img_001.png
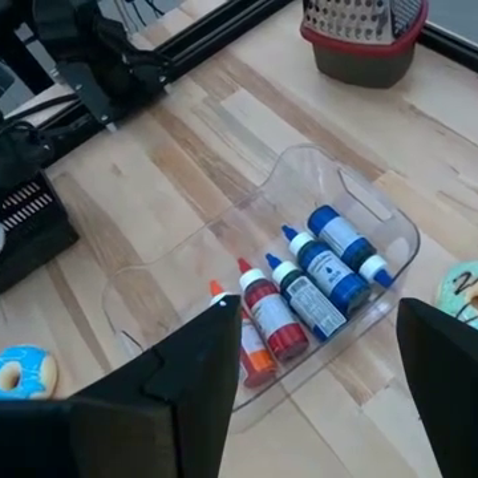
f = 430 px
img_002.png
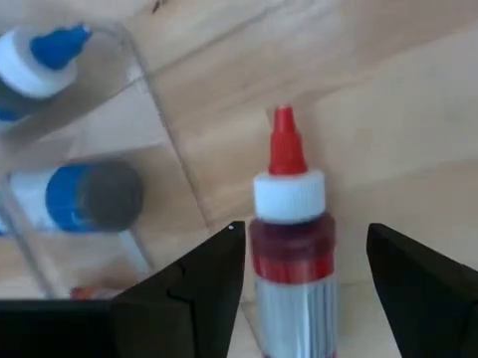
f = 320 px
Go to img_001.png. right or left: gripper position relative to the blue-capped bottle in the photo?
left

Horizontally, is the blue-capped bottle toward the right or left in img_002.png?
left

